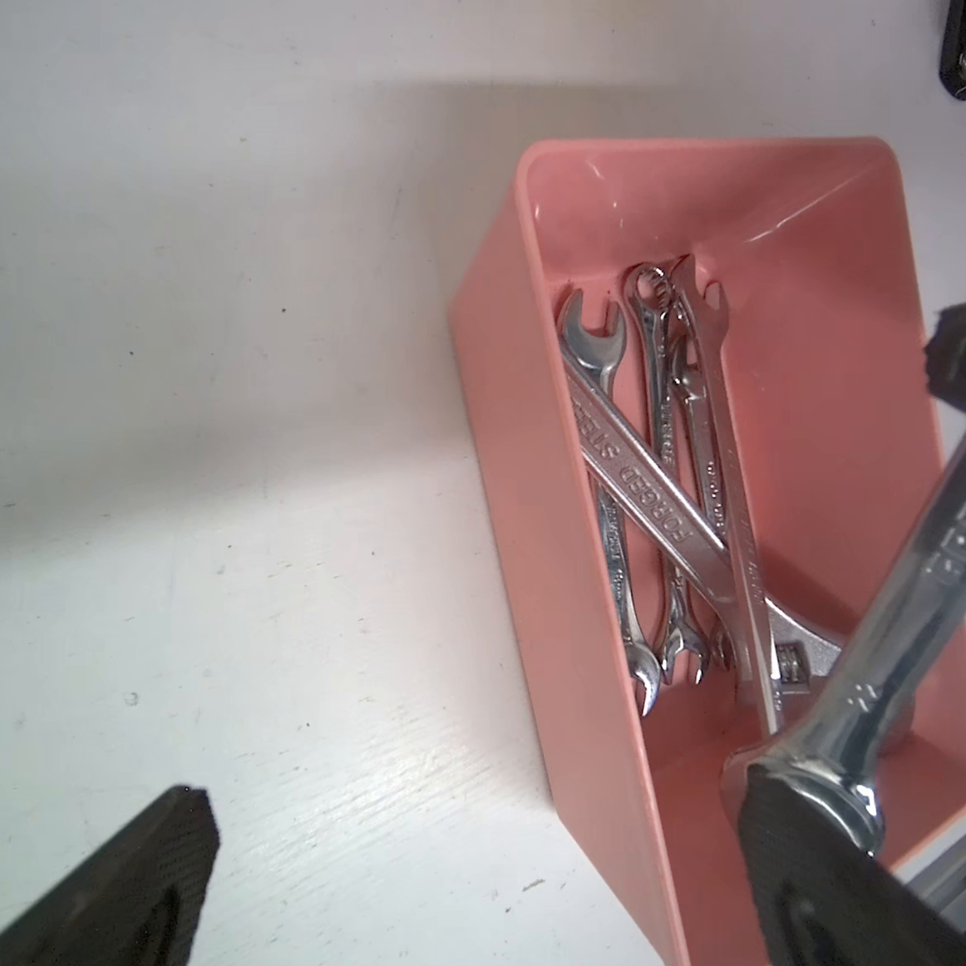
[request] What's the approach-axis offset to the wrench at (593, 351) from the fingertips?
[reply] 17.9 cm.
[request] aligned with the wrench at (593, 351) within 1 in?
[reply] No.
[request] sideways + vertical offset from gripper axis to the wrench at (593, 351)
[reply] Right by 4.7 cm; up by 2.9 cm.
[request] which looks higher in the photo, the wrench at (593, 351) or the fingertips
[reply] The wrench at (593, 351).
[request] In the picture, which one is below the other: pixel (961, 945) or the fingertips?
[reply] Pixel (961, 945).
